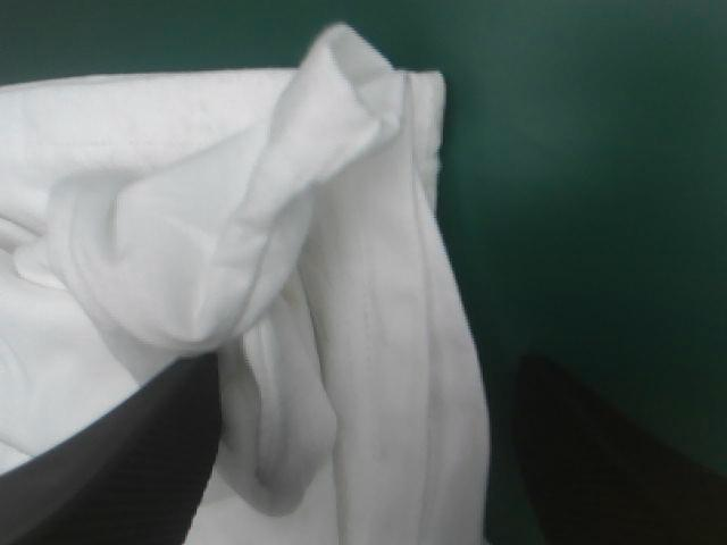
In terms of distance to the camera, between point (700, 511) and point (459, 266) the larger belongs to point (459, 266).
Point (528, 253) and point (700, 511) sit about 0.06 metres from each other.
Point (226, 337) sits 0.11 metres from the camera.
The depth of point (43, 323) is 0.13 metres.
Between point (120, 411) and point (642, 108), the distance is 0.10 metres.
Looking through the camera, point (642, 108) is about 0.10 metres away.
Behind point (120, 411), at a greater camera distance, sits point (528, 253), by 0.02 metres.
